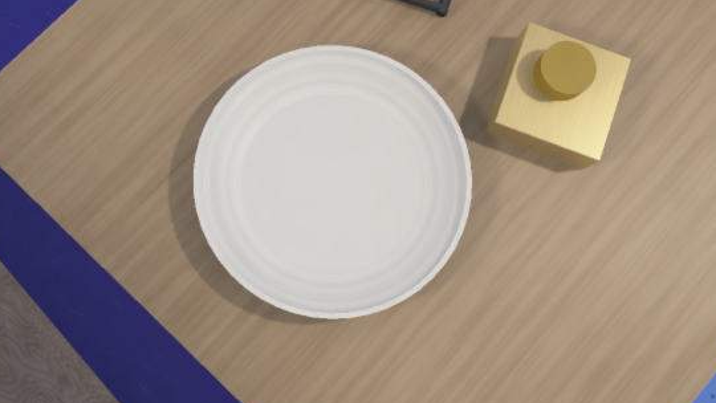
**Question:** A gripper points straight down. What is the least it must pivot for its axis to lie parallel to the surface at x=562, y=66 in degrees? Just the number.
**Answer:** 90

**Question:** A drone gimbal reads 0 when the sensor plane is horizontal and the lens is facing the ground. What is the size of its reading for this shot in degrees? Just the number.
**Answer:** 11

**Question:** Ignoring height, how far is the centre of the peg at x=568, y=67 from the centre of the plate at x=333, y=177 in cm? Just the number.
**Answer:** 15

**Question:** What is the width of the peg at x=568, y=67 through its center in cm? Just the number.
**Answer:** 3

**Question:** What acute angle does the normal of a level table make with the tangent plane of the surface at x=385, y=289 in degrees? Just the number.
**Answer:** 59

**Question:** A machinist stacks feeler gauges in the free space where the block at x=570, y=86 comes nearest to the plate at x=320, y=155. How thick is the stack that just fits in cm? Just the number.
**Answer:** 2

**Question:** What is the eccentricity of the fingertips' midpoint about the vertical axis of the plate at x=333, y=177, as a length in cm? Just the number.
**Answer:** 11

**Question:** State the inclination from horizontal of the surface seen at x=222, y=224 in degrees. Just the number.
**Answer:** 29

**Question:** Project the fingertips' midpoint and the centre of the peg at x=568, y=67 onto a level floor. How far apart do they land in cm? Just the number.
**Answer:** 23

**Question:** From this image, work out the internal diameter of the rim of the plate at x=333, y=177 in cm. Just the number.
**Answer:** 15

